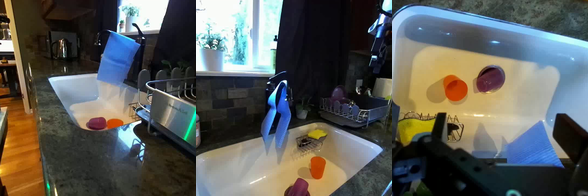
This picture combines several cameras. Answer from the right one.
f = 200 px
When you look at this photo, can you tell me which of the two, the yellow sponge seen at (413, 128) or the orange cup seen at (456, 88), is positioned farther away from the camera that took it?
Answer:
Farther: the orange cup
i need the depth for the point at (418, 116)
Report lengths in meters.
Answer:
Roughly 0.649 m.
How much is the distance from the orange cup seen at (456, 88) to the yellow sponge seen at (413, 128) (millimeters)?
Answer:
Around 190 mm.
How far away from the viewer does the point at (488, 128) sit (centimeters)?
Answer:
About 72.7 cm.
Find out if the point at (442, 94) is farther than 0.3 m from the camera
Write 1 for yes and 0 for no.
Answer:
1
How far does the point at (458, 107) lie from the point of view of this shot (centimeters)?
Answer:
About 70.0 cm.
